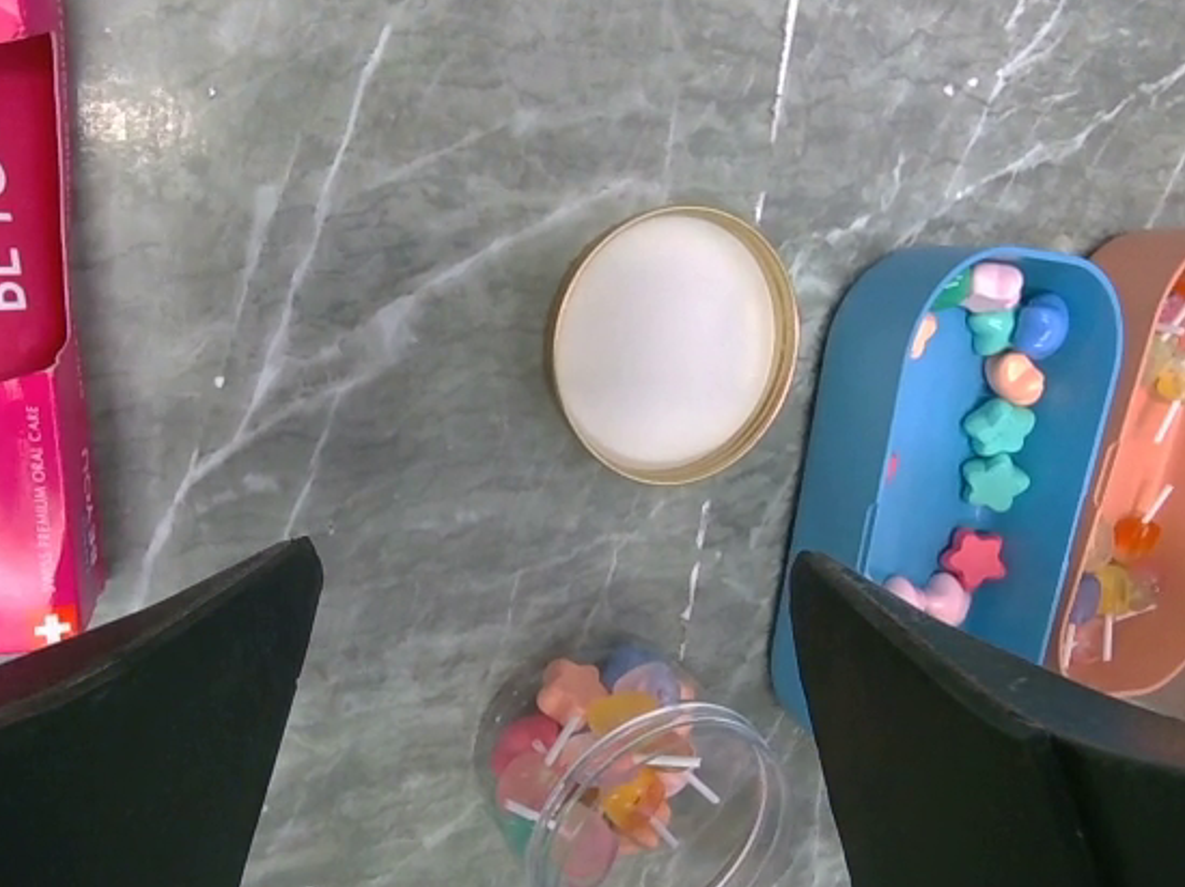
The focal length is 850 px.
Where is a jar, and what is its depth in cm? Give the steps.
Pixel: (636, 797)
Edges: (518, 855), (758, 733)
Size in the image = √((758 − 518)² + (855 − 733)²) = 269 px
Real size ≈ 7.9 cm
Depth = focal length × real size / size in the image = 850 × 7.9 / 269 = 25.0 cm
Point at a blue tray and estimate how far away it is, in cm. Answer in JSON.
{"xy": [884, 403], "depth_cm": 25.9}
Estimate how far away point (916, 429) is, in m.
0.313
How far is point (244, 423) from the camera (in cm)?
22.2
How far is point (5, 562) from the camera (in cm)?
17.7
